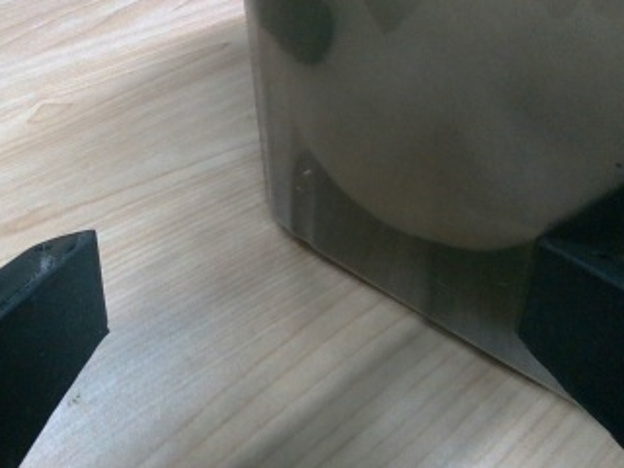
Of the pair pixel (x=49, y=342) and pixel (x=418, y=342), the one farther out is pixel (x=418, y=342).
Of the pair pixel (x=398, y=231) and pixel (x=324, y=77), the one farther out is pixel (x=398, y=231).
Of the pair pixel (x=584, y=117) and pixel (x=182, y=416), the one farther out is pixel (x=182, y=416).
Pixel (x=186, y=153) appears at a camera distance of 7 inches.
The real-world distance between pixel (x=584, y=117) and pixel (x=49, y=342) is approximately 4 inches.
The straight-line distance between pixel (x=398, y=231) and pixel (x=418, y=342) is 2 inches.
The segment joining pixel (x=186, y=153) and pixel (x=324, y=77) has a length of 4 inches.
